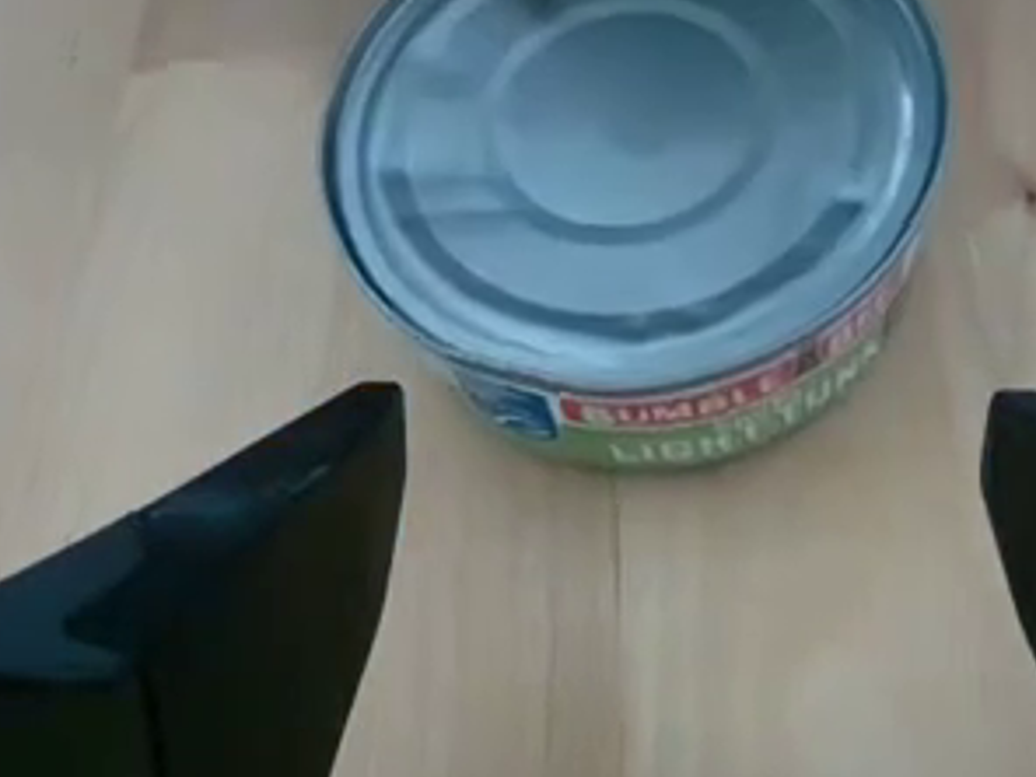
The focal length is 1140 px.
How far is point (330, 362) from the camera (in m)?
0.178
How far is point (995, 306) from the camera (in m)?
0.165
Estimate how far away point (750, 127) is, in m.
0.149
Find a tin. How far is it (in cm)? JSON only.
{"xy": [635, 155], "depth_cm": 15.0}
